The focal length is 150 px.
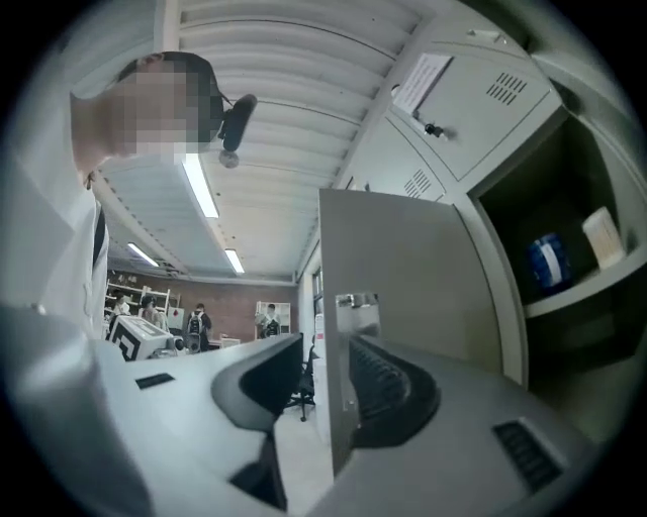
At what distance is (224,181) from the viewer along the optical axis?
168.5 cm

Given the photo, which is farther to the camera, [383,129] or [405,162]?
[383,129]

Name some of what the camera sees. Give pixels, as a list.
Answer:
- paper sheet [422, 81]
- open locker door [404, 272]

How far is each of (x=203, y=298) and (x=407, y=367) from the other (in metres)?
5.451

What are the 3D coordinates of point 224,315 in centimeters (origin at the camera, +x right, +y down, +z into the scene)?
(-293.6, 168.8, 385.2)

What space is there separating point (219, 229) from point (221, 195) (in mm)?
925

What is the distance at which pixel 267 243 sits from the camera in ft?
10.316

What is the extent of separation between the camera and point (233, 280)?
13.653 ft

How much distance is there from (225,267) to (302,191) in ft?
11.142

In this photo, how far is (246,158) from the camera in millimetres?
1464

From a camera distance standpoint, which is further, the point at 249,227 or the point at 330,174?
the point at 249,227

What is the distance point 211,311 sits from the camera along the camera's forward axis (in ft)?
12.409

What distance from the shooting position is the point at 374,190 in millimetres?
484

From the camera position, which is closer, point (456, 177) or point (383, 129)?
point (456, 177)

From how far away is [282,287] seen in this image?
4.628 meters

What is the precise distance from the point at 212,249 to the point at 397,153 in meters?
3.998

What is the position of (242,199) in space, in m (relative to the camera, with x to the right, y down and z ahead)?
(-1.226, -0.871, 2.013)

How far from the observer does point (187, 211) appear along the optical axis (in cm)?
202.7
